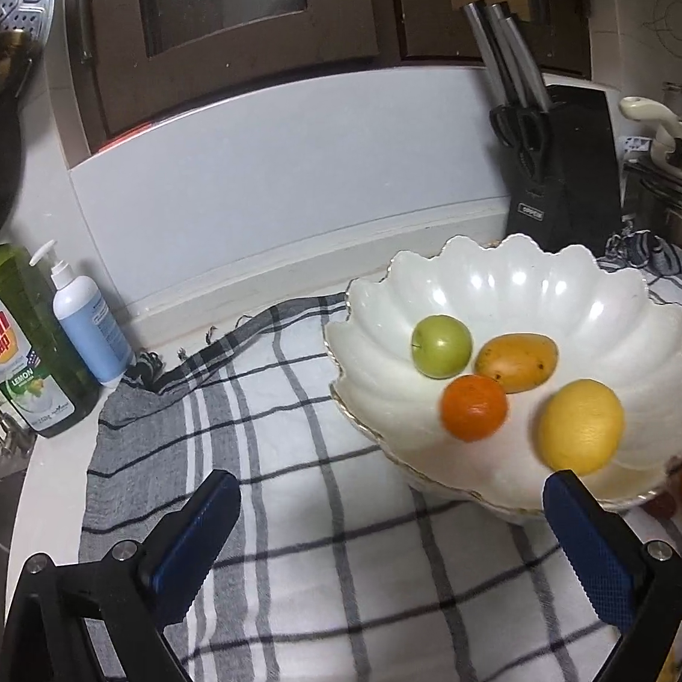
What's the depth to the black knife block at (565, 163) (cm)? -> It's roughly 32.3 cm from the lens.
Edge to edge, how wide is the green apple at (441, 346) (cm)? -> Around 4.8 cm, I'd say.
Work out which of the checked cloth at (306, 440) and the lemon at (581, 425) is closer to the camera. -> The closer one is the lemon.
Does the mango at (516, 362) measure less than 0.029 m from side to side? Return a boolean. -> false
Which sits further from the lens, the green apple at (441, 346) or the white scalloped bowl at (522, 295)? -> I think the white scalloped bowl.
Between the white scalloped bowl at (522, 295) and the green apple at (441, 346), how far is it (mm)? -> Around 128 mm, point to point.
